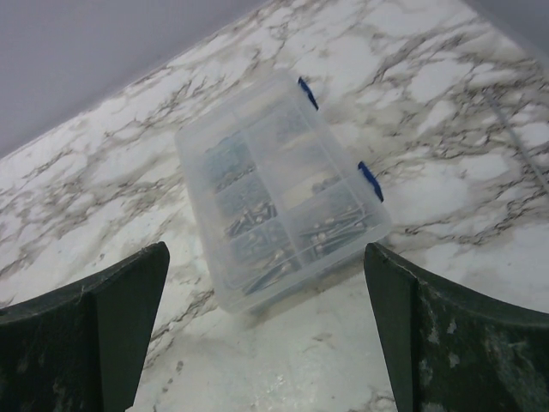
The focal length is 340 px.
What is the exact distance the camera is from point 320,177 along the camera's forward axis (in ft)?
0.93

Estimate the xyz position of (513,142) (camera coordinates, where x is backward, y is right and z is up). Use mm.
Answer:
(-256, 182, 51)

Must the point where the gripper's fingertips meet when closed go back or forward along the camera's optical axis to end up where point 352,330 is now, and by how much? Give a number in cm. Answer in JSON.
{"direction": "forward", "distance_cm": 8.9}

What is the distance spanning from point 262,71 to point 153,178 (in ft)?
0.61

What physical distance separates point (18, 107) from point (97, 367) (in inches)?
23.76

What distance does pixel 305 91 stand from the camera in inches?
11.95

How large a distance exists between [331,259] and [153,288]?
5.07 inches

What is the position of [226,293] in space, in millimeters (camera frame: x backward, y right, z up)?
(-248, -38, -63)

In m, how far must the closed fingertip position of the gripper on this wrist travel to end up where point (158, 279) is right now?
0.05

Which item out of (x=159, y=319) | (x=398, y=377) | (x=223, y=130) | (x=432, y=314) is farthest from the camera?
(x=223, y=130)

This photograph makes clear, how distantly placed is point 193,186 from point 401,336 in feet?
0.80

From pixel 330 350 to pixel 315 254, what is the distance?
0.07 meters

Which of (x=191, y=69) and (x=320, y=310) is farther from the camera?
(x=191, y=69)

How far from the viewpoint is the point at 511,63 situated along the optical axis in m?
0.29

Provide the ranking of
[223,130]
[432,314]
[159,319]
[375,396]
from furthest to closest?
1. [223,130]
2. [159,319]
3. [375,396]
4. [432,314]

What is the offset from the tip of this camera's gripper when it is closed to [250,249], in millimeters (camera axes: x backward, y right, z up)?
(-138, -17, -15)

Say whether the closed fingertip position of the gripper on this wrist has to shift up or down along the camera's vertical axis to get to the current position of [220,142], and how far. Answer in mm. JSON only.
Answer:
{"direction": "up", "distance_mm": 82}

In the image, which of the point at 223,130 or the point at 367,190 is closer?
the point at 367,190

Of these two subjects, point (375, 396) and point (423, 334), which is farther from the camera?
point (375, 396)

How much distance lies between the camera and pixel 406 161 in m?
0.28

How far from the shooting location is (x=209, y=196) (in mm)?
303

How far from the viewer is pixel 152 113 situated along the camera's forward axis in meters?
0.46

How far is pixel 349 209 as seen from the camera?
0.24 m

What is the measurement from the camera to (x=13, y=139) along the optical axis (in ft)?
1.86

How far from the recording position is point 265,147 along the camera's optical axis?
308 millimetres

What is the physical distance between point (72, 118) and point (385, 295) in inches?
23.46

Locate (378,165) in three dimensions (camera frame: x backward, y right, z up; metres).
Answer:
(-0.291, 0.088, 0.037)
